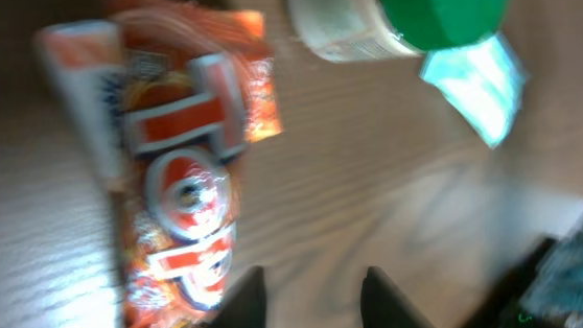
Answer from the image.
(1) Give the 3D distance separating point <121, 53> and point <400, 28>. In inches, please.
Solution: 4.0 inches
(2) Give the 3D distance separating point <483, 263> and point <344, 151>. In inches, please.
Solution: 11.0 inches
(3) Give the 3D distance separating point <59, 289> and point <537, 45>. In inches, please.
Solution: 18.9 inches
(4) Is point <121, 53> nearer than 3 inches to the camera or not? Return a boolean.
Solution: false
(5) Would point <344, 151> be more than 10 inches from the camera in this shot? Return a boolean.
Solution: false
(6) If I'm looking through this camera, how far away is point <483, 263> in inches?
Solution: 15.0 inches
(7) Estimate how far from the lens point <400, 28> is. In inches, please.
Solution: 5.3 inches
